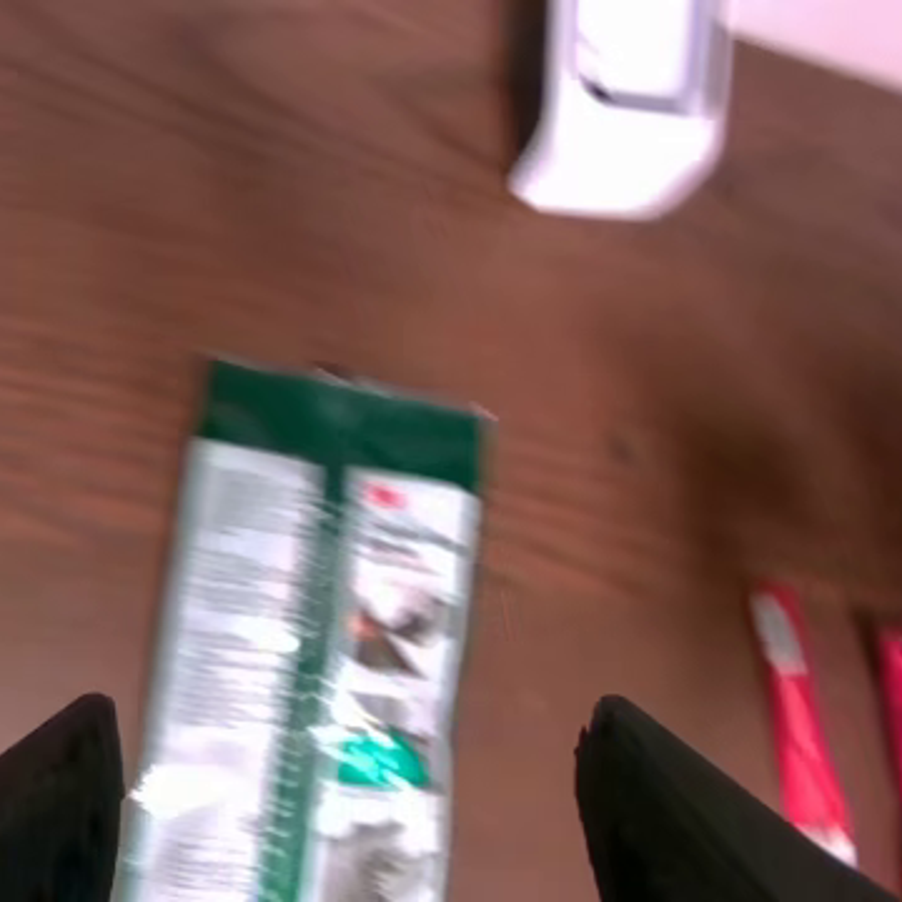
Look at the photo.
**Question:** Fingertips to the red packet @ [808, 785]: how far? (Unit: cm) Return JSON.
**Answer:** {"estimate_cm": 42.2}

